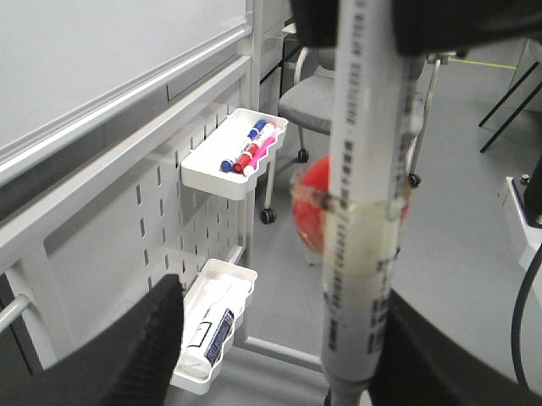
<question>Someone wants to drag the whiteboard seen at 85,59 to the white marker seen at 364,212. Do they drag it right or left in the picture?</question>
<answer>Right</answer>
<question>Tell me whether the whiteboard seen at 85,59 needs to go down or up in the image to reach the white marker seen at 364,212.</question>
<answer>Down</answer>
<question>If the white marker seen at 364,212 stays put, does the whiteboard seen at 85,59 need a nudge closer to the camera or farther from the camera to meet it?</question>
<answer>Closer</answer>
